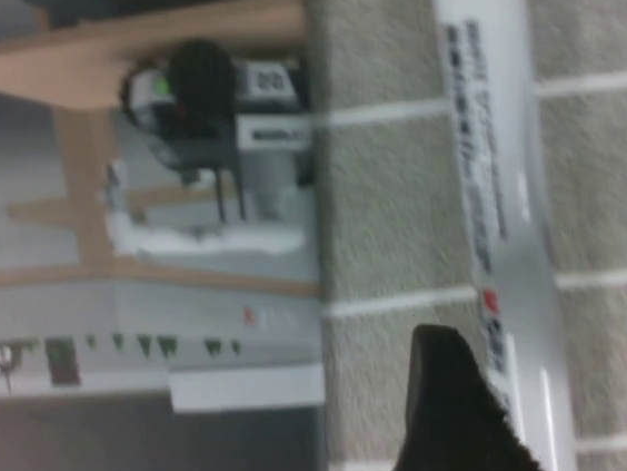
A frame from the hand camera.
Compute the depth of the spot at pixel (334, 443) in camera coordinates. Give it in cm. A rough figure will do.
It's about 15 centimetres away.
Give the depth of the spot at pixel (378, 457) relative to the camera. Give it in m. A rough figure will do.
Somewhere near 0.15 metres.
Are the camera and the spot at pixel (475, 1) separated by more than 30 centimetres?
no
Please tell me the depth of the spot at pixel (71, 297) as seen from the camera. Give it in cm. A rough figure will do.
Around 14 centimetres.
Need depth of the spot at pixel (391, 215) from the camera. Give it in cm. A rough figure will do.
14 centimetres or so.
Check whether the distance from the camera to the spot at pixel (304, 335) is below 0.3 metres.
yes
